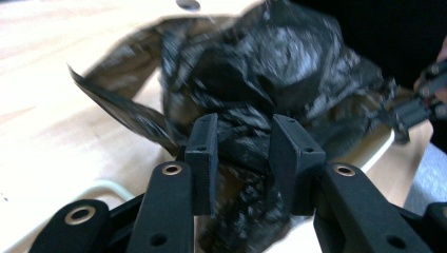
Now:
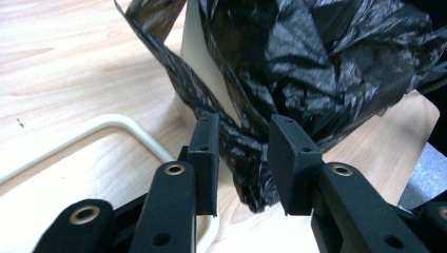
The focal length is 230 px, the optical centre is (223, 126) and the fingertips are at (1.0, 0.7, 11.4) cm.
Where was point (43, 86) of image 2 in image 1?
[27, 151]
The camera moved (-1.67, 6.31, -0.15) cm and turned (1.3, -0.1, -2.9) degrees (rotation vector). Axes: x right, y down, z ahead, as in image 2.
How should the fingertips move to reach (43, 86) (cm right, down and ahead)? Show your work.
Match in image 1: (27, 151)
Lens distortion: small
Corrected for the turn = (27, 151) rotated by (-1.3, 0.1, 2.9) degrees = (26, 146)
Disparity in y = 146 - 86 = 60 px
Pixels from centre = 146 - 126 = 20 px
Depth = (focal length * move down - pixels from centre * move ahead) / disparity = (230 * 6.31 - 20 * (-0.15)) / 60 = (1451.3 - (-3)) / 60 = 1454.3 / 60 = 24.2 cm
Right of the camera ~ -19.2 cm
Down from the camera ~ -4.3 cm
Offset = (right, down, depth) - fingertips = (-19.2, -4.3, 24.2) - (1.0, 0.7, 11.4) = (-20.2, -5.0, 12.8) cm
Between the fingers? no
